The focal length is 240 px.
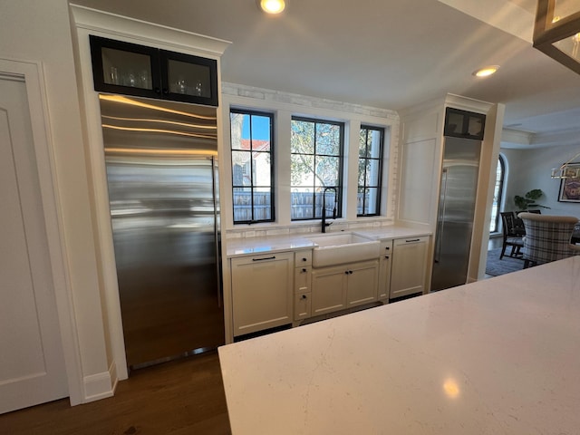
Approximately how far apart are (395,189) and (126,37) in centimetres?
333

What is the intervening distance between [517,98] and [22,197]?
4651 millimetres

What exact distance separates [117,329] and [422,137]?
3713 mm

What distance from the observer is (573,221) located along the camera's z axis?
3133 mm

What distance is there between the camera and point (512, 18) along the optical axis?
161 centimetres

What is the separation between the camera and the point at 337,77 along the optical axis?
2.30 m

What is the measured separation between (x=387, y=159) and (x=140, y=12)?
3.05m

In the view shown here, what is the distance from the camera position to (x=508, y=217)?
16.3ft

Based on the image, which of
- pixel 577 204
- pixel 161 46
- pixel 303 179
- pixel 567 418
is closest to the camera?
pixel 567 418

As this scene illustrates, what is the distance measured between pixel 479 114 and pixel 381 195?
1.54 meters

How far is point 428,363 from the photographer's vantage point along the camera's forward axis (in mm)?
740

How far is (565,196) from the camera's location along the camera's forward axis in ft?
19.3

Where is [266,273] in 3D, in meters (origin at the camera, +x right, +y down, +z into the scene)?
(-0.21, 0.51, 2.18)

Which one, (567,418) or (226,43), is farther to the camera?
(226,43)

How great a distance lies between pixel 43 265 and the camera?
149cm

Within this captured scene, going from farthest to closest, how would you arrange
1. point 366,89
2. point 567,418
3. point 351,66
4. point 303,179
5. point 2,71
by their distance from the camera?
1. point 303,179
2. point 366,89
3. point 351,66
4. point 2,71
5. point 567,418

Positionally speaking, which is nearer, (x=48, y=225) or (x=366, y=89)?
(x=48, y=225)

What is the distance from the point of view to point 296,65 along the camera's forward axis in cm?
207

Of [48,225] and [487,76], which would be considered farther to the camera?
[487,76]

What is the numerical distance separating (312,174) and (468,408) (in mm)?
2700

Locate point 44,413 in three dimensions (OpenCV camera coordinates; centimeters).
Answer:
(-156, 125, 153)

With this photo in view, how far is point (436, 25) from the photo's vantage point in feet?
5.12

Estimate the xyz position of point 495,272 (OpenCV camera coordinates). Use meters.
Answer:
(3.50, 0.94, 4.10)
